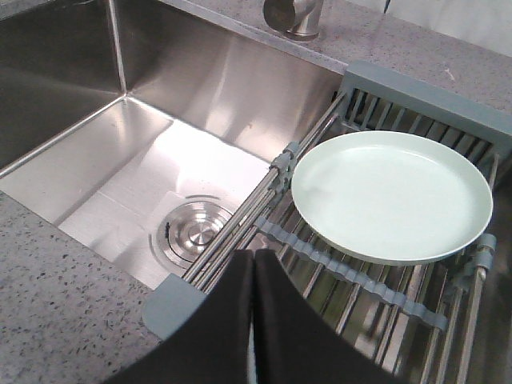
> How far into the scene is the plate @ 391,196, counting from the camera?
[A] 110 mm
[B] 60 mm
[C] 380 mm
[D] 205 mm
C
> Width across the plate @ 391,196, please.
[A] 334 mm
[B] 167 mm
B
